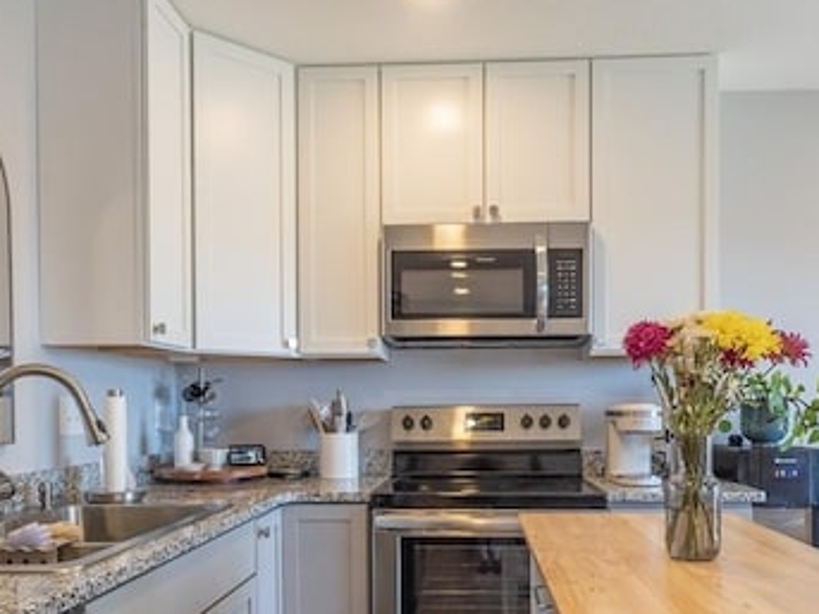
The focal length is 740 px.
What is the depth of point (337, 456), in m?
2.820
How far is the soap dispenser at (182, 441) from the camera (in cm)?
277.1
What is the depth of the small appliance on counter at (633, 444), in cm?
278.1
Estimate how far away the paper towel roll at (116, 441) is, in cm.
222.3
